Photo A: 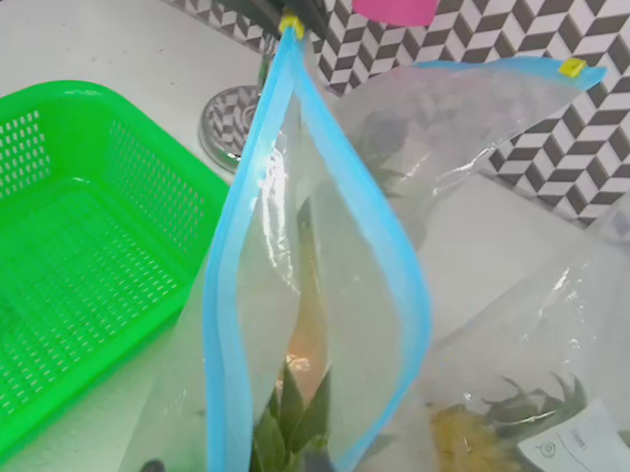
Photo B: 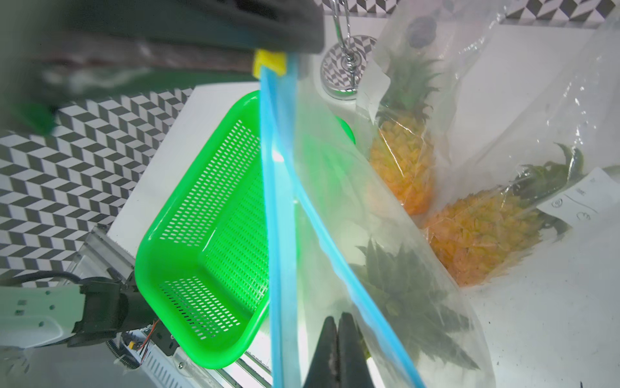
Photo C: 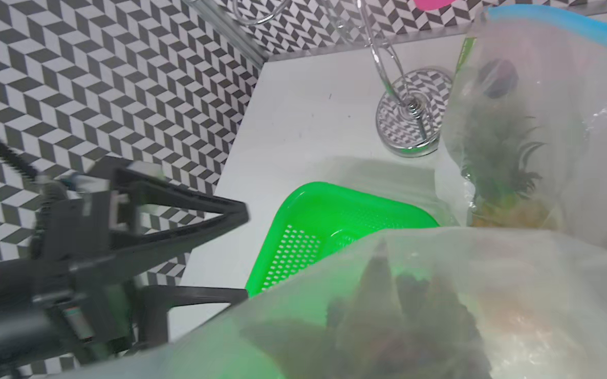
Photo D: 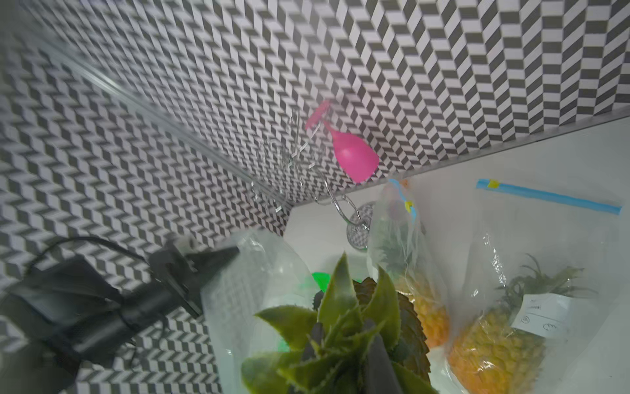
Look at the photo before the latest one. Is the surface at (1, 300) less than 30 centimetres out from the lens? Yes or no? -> yes
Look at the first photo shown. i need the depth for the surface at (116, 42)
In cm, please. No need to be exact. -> approx. 70 centimetres
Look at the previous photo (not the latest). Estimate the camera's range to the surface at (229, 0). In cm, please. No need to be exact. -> approx. 71 centimetres
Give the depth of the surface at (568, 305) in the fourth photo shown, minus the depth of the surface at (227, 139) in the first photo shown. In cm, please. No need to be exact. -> -31 centimetres
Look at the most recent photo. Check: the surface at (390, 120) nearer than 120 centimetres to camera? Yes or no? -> yes
